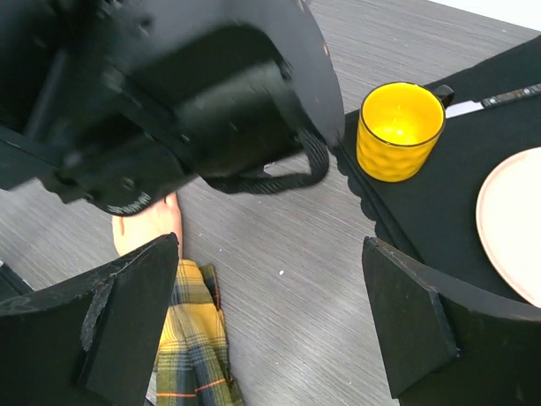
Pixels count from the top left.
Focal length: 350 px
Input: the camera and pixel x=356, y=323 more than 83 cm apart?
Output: no
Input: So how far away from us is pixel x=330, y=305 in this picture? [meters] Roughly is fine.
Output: about 0.38 m
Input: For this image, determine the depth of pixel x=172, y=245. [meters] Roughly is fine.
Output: about 0.15 m
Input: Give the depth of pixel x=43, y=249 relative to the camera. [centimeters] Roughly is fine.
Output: about 46 cm
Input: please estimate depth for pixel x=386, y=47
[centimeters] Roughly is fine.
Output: about 53 cm
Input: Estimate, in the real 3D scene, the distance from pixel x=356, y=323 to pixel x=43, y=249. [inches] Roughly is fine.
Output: about 16 in
